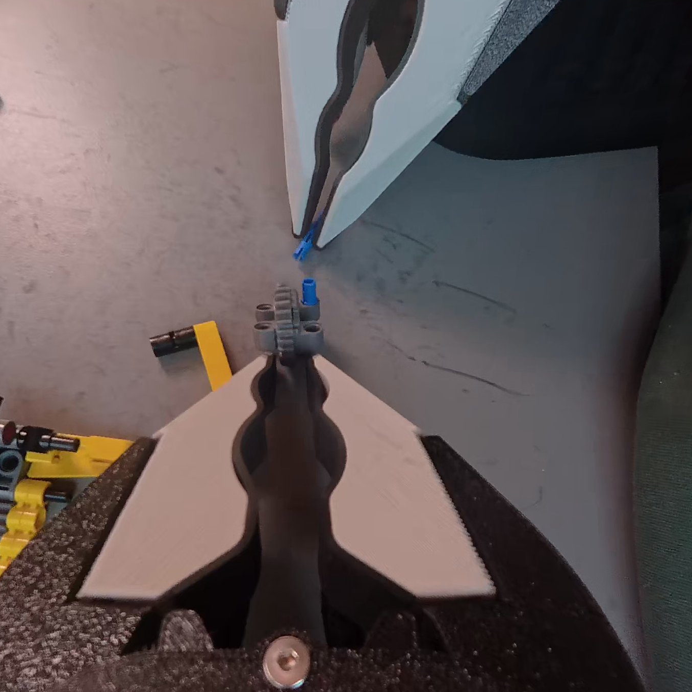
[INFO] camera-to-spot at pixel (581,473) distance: 168 mm
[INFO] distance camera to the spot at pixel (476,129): 204 mm
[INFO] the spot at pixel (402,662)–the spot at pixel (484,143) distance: 210 mm
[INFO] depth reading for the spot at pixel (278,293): 147 mm
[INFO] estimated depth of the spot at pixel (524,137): 209 mm
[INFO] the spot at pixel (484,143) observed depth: 207 mm
